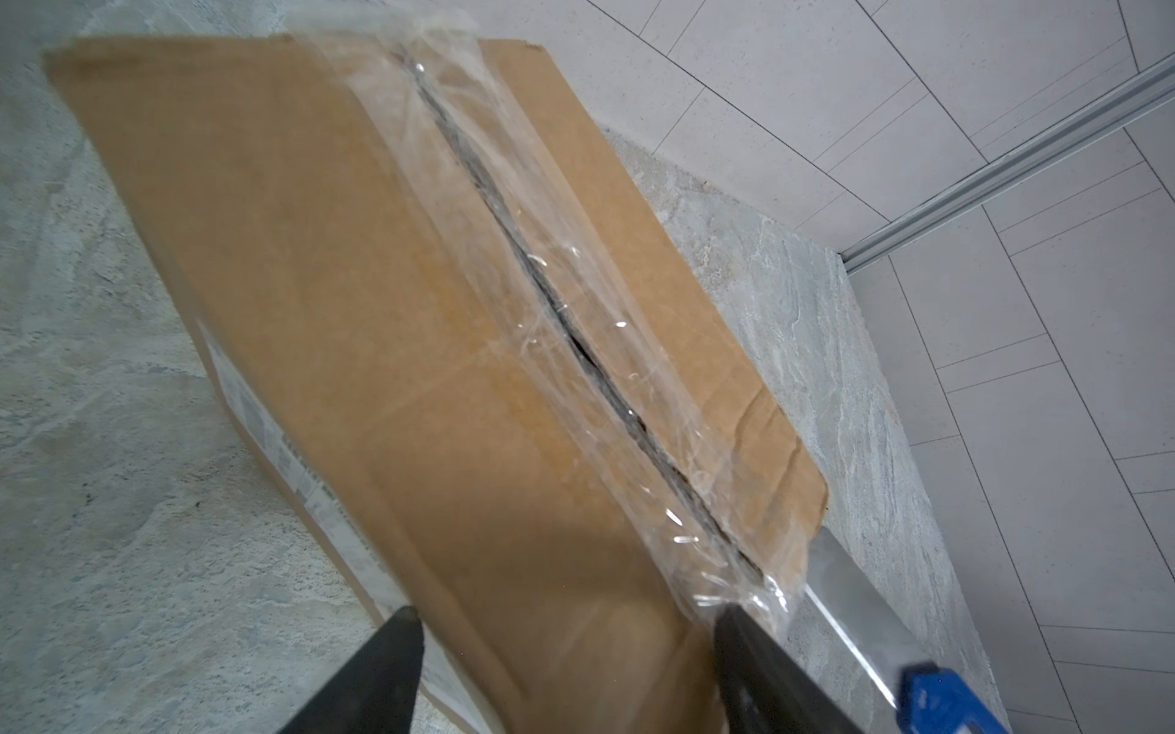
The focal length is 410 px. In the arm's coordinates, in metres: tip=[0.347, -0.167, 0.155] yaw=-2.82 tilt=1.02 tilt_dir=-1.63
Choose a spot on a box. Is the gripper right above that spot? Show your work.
Box: pixel (479, 482)
Spot straight below the gripper: (564, 628)
Error right in the picture ≈ -0.024 m
Error up in the picture ≈ 0.028 m
Picture right, in the arm's axes = (cos(yaw), sin(yaw)) = (cos(-2.82), sin(-2.82)) = (-0.949, -0.316)
Picture up, in the arm's axes = (-sin(yaw), cos(yaw)) = (0.316, -0.949)
Move = error right × picture right + error up × picture up = -0.024 × (-0.949, -0.316) + 0.028 × (0.316, -0.949) = (0.032, -0.019) m
Target = tip + move = (0.347, -0.167) + (0.032, -0.019) = (0.379, -0.186) m
Length of the move = √(0.032² + (-0.019)²) = 0.037 m
Lined up (within 0.02 m)? 0.037 ≥ 0.02, so no
